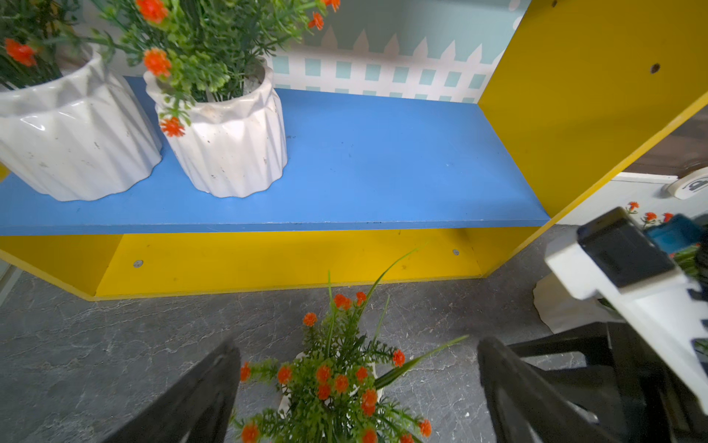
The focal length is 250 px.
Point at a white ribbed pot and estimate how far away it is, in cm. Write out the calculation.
Location: (229, 151)
Opposite edges: (185, 172), (282, 117)
Apparent size = √((282 - 185)² + (172 - 117)²) = 112 px
True size ≈ 8.7 cm
Distance from the camera = focal length · true size / apparent size = 250 · 8.7 / 112 = 19.4 cm
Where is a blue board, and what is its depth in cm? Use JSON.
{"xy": [394, 163], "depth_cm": 27.1}
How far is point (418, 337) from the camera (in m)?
0.31
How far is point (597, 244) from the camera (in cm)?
13.6
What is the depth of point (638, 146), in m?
0.19
